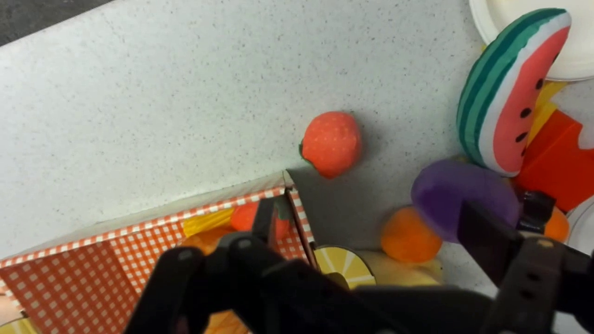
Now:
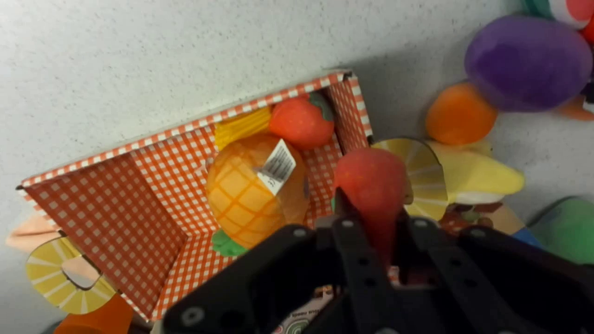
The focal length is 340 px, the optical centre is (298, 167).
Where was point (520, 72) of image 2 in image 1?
[455, 211]
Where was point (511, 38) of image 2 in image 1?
[447, 181]
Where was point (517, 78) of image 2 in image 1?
[453, 216]
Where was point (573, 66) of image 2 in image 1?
[501, 211]
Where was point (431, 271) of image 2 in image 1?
on the gripper
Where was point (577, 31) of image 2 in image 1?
[509, 179]
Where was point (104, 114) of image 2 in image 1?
[88, 191]
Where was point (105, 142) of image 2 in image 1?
[84, 215]
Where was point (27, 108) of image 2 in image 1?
[19, 177]
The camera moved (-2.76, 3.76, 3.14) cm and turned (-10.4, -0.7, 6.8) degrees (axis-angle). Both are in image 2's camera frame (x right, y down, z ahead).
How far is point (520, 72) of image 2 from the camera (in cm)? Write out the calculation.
Same point in image 1: (455, 211)
Lens distortion: small
Without the rotation = (455, 211) rotated by (10.4, 0.7, -6.8) degrees = (460, 130)
Parallax in x = 460 - 520 = -60 px
Pixels from centre = 460 - 298 = 162 px
Depth = (focal length × move right - pixels from centre × move ahead) / parallax = (340 × (-2.76) - 162 × 3.14) / (-60) = (-938.4 - 508.68) / (-60) = -1447.08 / (-60) = 24.1 cm
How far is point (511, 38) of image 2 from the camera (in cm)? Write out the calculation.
Same point in image 1: (447, 181)
Lens distortion: small
Without the rotation = (447, 181) rotated by (10.4, 0.7, -6.8) degrees = (451, 101)
Parallax in y = 101 - 38 = 63 px
Pixels from centre = 101 - 167 = -66 px
Depth = (focal length × move down - pixels from centre × move ahead) / parallax = (340 × 3.76 - (-66) × 3.14) / 63 = (1278.4 - (-207.24)) / 63 = 1485.64 / 63 = 23.6 cm
